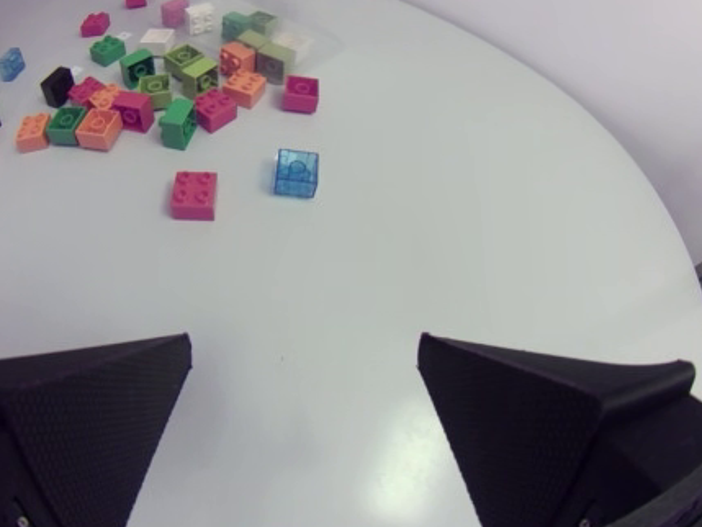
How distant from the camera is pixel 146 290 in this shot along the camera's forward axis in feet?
0.738

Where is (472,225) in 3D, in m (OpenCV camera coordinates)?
(0.110, -0.034, 0.325)

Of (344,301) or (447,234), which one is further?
(447,234)

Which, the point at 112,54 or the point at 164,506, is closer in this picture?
the point at 164,506

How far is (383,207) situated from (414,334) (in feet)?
0.356

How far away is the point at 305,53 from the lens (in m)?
0.328

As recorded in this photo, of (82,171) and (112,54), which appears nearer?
(82,171)

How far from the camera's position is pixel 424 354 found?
0.342 feet

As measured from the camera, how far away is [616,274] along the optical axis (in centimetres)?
36.2

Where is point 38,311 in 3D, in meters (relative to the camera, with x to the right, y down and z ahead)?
(-0.217, 0.037, 0.192)

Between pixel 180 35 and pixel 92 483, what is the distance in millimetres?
455

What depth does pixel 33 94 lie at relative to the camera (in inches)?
10.43

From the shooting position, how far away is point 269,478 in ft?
0.644

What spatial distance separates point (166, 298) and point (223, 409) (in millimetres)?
84

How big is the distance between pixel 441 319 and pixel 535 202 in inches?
7.70

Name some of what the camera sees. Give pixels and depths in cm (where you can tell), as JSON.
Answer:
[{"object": "clear blue brick", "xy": [297, 171]}, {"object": "red brick", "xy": [193, 193], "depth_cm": 24.5}]

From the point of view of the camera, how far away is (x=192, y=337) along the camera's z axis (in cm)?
22.1

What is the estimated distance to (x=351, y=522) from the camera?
195 mm
